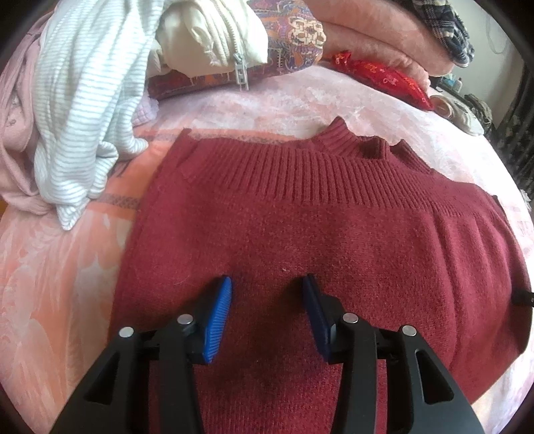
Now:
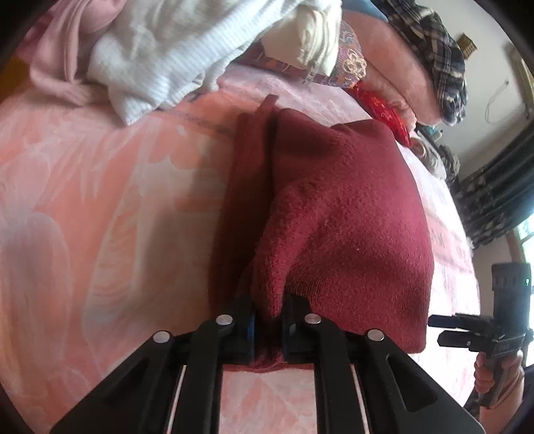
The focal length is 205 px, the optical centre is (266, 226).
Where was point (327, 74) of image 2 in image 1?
[264, 61]
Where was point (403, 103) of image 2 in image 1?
[404, 59]
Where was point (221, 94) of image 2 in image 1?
[149, 150]
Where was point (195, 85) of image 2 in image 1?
[110, 160]
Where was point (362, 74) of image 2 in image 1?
[322, 39]
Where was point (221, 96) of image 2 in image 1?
[149, 154]
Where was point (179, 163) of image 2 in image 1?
[102, 263]
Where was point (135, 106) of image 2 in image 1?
[63, 212]
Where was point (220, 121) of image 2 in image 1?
[142, 191]
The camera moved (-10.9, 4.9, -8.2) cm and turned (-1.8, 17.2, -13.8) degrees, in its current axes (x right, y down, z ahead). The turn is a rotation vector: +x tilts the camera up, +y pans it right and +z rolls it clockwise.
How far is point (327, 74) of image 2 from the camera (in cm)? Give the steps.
In image 1: (264, 61)
Lens distortion: too large to triangulate
Depth by eye ≈ 25.5 cm
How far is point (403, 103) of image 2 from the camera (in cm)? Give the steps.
In image 1: (404, 59)
Lens distortion: too large to triangulate
Depth by eye ≈ 52.3 cm
